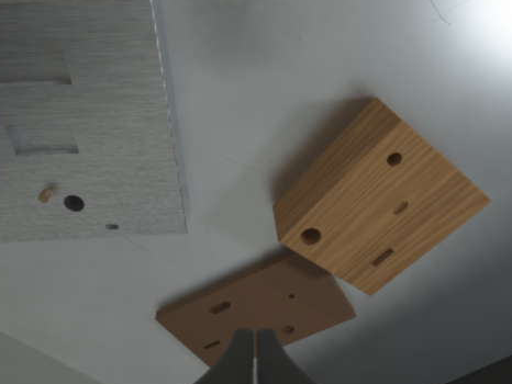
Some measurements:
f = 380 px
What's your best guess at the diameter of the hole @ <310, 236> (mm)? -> 18 mm
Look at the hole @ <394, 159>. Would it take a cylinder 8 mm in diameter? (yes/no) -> yes
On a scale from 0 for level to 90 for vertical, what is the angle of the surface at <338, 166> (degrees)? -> 90 degrees
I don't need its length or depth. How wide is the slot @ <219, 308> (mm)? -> 12 mm
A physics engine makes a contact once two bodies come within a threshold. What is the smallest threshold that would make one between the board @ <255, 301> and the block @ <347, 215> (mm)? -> 10 mm
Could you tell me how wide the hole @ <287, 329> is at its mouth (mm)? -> 16 mm
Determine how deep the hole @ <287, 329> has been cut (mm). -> 6 mm
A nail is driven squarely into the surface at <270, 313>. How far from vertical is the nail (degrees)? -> 0 degrees
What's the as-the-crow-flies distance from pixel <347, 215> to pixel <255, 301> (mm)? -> 165 mm
